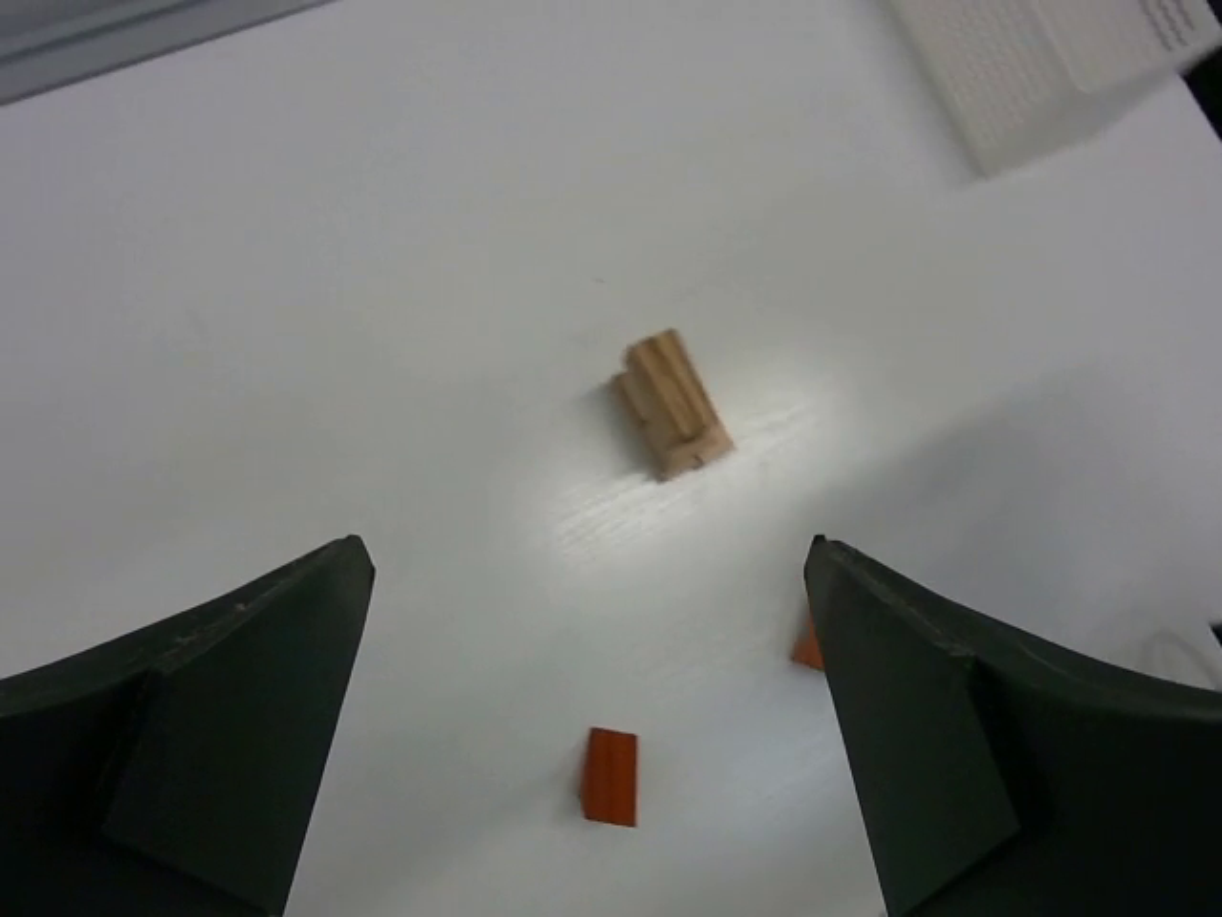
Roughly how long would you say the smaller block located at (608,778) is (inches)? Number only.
2.1

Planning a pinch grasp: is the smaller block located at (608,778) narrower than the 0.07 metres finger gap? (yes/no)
Yes.

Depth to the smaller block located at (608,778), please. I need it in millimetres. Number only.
429

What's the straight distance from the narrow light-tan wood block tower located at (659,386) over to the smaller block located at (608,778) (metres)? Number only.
0.226

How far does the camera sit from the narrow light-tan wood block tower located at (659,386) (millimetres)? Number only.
419

